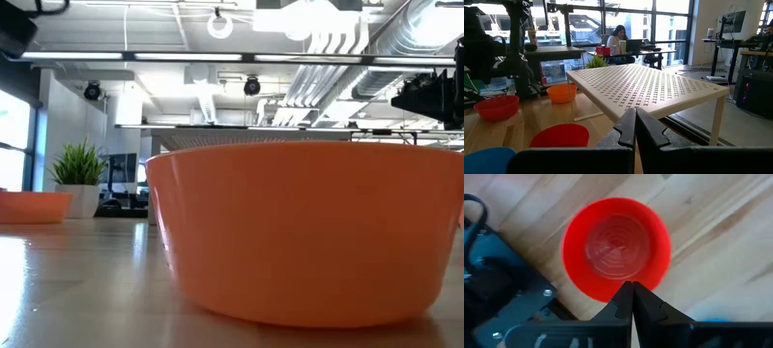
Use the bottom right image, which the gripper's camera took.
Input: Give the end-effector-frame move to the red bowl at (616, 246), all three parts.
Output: 0.6 inches left; 0.1 inches up; 4.4 inches forward.
